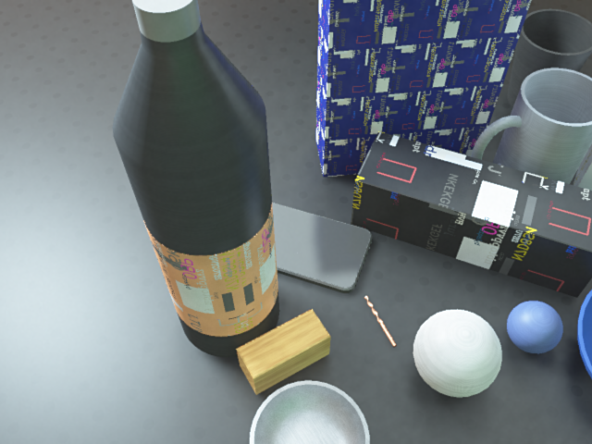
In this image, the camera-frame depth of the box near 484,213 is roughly 19.8 inches.
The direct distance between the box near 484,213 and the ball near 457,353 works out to 5.2 inches.
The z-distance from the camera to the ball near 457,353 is 17.1 inches.
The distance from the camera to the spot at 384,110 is 21.8 inches.
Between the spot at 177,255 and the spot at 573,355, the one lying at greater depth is the spot at 573,355.
